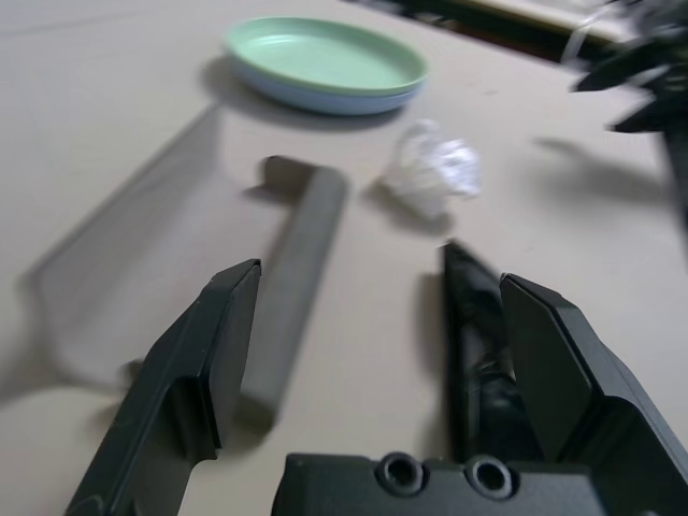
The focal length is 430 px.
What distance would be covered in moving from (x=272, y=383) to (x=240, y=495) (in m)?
0.038

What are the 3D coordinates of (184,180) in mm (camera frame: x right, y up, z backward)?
(-83, 42, -219)

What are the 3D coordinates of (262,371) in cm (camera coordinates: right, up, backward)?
(-2.9, -4.0, -15.2)

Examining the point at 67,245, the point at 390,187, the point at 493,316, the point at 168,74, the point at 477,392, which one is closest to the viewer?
the point at 67,245

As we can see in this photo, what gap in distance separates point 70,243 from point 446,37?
66.4 cm

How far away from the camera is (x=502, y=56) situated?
0.635 m

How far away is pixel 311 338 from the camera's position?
19.7 centimetres

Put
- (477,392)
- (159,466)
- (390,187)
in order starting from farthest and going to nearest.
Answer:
1. (390,187)
2. (477,392)
3. (159,466)

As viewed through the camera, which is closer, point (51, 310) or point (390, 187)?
point (51, 310)

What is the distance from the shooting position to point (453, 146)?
11.74 inches

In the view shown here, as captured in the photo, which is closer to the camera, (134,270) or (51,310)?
(51,310)

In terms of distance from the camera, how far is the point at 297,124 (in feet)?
1.150

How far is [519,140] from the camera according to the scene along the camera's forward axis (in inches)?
16.34

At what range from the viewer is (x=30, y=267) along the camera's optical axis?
194mm

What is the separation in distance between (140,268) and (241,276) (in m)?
0.119

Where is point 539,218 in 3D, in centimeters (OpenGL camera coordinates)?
(14.6, 3.2, -31.4)

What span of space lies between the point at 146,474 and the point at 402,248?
0.676ft

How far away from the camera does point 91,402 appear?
0.155 metres

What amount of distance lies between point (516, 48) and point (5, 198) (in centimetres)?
108.5

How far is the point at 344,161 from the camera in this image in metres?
0.320

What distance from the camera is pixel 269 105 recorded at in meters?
0.364

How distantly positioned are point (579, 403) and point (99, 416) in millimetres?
155

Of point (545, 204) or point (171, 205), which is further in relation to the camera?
point (545, 204)
